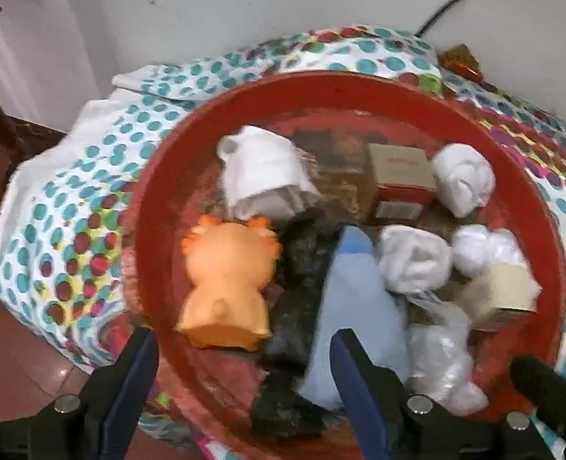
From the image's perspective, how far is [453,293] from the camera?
0.762 ft

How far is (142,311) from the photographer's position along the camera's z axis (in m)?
0.176

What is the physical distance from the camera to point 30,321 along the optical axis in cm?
34.9

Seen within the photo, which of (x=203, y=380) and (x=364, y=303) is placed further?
(x=203, y=380)

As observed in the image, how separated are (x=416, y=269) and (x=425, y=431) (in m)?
0.132

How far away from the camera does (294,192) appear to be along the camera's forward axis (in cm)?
22.9

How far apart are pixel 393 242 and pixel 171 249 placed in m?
0.147

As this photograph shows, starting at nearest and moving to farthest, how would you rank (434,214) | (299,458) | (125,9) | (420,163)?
(299,458) < (420,163) < (434,214) < (125,9)

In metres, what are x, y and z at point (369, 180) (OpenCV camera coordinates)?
(0.062, -0.035, 0.249)

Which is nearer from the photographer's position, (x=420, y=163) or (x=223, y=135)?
(x=420, y=163)

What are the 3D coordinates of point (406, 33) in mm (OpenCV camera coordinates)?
(170, -257, 399)

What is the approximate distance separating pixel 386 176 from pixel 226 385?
166 millimetres

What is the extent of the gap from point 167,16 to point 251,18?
165 millimetres

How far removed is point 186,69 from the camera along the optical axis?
0.556 m

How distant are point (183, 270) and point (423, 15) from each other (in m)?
0.422

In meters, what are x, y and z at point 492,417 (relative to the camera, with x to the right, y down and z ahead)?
(0.135, 0.114, 0.171)

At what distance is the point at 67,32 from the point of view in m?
0.617

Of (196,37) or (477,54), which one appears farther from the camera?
(196,37)

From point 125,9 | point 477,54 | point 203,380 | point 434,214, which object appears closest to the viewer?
point 203,380

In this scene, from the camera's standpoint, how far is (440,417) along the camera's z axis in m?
0.070

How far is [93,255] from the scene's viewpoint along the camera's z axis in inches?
13.88

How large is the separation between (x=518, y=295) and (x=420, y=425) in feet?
0.475

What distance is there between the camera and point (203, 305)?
6.84 inches
